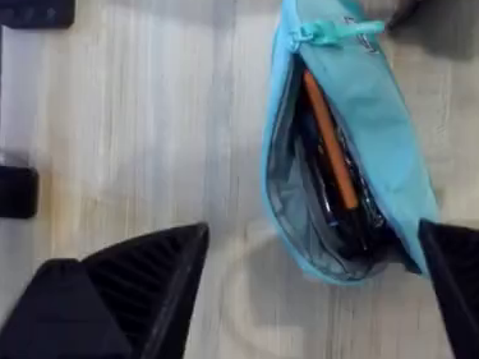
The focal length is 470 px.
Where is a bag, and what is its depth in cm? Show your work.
Position in the image: (326, 44)
Edge pixels: (262, 159), (409, 115)
Span in pixels = sqrt((409 - 262)^2 + (159 - 115)^2) = 153 px
Physical span: about 10.6 cm
Depth = focal length * physical span / span in pixels = 470 * 10.6 / 153 = 32.6 cm
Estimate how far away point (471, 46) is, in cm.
37.8
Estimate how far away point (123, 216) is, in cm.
41.8
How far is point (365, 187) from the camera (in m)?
0.349
